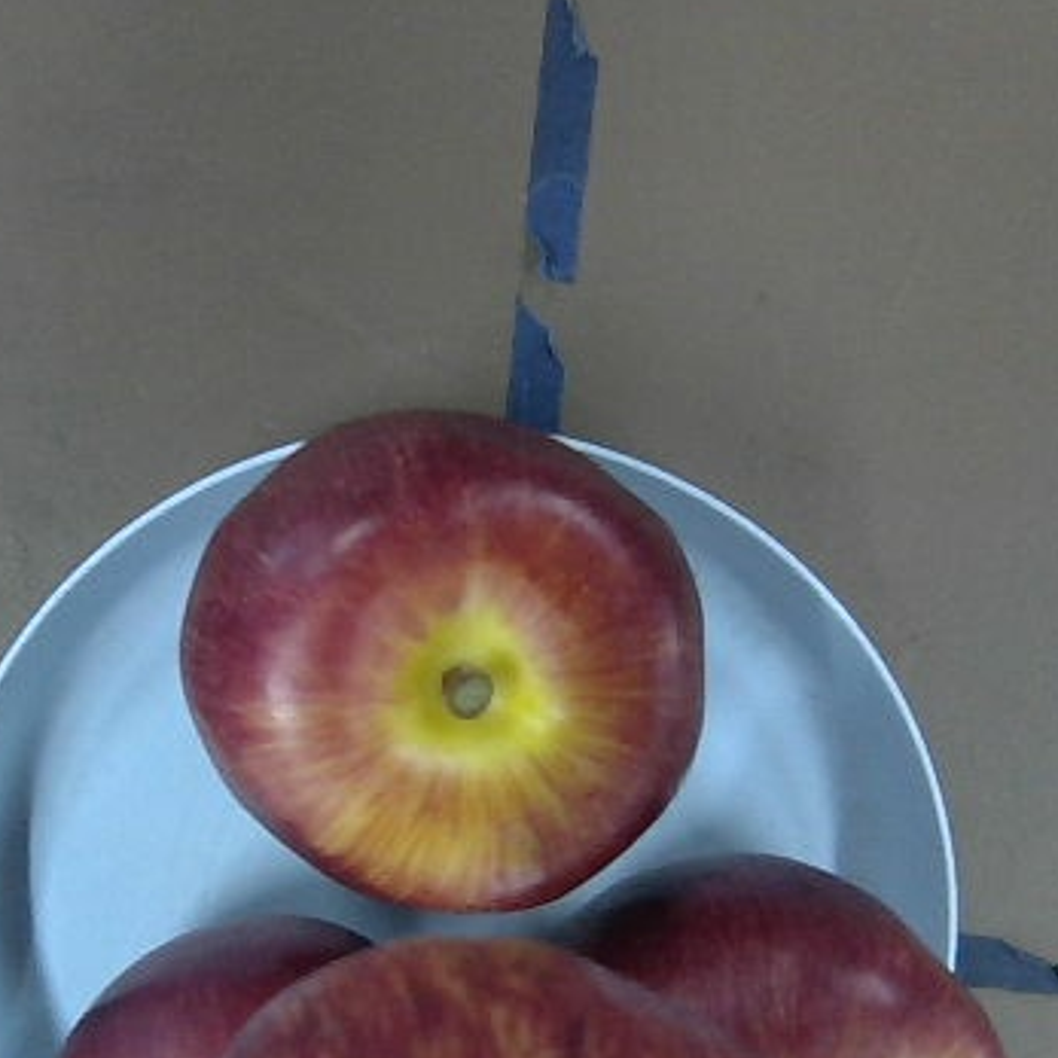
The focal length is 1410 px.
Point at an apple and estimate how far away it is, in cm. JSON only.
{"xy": [443, 626], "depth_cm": 19.0}
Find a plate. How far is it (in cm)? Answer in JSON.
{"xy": [89, 839], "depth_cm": 26.7}
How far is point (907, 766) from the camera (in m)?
0.246
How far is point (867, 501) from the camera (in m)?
0.257
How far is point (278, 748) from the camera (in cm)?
19.4
